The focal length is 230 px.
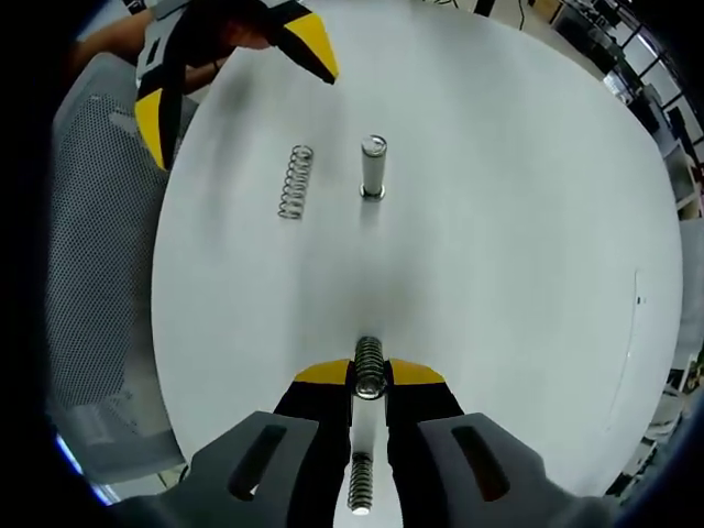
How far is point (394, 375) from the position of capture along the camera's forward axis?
9.0cm

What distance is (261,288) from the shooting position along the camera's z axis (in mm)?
148

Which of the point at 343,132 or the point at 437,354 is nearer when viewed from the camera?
the point at 437,354

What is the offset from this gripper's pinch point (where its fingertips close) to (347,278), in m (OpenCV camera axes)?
(-0.013, -0.050, 0.023)

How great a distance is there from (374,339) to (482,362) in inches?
3.20

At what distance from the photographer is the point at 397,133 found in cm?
16.0

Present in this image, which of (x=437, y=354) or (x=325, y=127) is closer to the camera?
(x=437, y=354)

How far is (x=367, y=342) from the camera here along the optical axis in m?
0.136

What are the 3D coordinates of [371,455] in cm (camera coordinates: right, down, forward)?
(0.7, 14.9, 13.2)

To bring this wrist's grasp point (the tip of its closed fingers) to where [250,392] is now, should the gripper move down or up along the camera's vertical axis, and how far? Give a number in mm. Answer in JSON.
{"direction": "down", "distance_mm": 36}

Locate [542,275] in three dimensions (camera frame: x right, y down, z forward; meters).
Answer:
(0.145, 0.012, 0.145)

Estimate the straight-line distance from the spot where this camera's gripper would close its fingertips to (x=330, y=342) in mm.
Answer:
31

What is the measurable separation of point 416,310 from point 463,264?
45mm

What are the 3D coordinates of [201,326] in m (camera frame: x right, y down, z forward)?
(-0.125, 0.051, 0.146)

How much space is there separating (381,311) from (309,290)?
48 millimetres

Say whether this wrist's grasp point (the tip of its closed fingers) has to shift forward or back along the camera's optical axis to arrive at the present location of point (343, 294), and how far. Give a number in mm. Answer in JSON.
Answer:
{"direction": "forward", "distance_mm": 22}

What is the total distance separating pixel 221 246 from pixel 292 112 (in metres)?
0.126

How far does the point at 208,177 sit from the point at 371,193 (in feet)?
0.465

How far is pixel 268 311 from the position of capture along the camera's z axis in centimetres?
14.6

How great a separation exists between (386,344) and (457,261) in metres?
0.072

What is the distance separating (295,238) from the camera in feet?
0.499

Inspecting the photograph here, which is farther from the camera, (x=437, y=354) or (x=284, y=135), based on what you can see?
(x=284, y=135)

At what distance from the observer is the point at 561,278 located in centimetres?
14.5

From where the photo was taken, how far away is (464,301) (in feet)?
0.475

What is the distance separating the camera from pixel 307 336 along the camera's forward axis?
0.473ft
